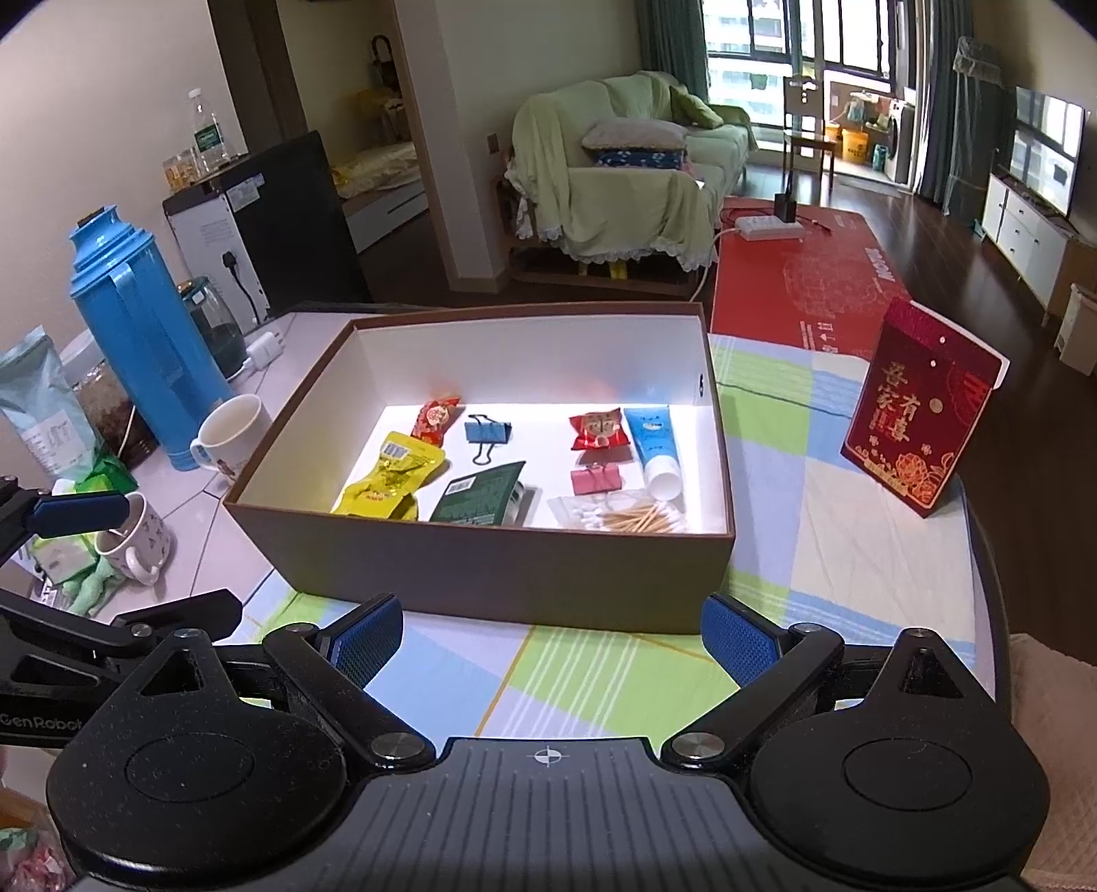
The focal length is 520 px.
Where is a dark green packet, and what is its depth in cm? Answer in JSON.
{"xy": [480, 500], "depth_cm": 40.8}
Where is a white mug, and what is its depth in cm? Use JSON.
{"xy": [230, 429], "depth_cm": 48.4}
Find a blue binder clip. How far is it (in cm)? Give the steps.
Position in the image: (487, 433)
Edge pixels: (466, 439), (509, 439)
Span in the image = 509 − 466 = 43 px
Real span ≈ 4.2 cm
Depth = focal length × real span ÷ span in the image = 520 × 4.2 ÷ 43 = 50.8 cm
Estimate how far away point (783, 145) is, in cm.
347.2
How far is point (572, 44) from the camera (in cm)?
223.0
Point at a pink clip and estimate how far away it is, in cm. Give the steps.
Position in the image: (597, 478)
Edge pixels: (572, 483), (620, 474)
Span in the image = √((620 − 572)² + (483 − 474)²) = 49 px
Real span ≈ 4.1 cm
Depth = focal length × real span ÷ span in the image = 520 × 4.1 ÷ 49 = 43.5 cm
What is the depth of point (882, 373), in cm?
34.6
